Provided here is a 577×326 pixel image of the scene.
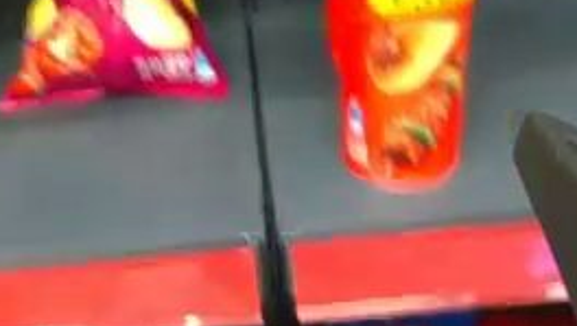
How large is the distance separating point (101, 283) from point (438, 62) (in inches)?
7.80

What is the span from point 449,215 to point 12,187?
10.02 inches

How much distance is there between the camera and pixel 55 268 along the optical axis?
35.3 cm

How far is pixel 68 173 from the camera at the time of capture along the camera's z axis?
42.9cm

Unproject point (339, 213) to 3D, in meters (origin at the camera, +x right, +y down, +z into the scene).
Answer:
(0.025, 0.026, 0.368)

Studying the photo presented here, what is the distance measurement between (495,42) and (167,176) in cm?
25.1

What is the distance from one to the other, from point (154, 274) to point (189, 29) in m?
0.203

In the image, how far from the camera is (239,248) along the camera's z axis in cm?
35.3

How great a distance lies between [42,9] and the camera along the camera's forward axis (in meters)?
0.488

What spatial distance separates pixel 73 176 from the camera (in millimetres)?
426

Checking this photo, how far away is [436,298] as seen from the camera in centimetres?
35.6

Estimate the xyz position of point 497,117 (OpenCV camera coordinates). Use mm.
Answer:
(119, -27, 433)

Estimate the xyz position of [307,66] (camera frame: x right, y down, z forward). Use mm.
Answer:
(12, -68, 512)

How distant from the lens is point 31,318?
1.168ft

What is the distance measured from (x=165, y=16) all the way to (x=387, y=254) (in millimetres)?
232

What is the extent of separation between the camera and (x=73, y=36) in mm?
470

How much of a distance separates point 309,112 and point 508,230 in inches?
6.08

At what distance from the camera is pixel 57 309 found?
14.00 inches
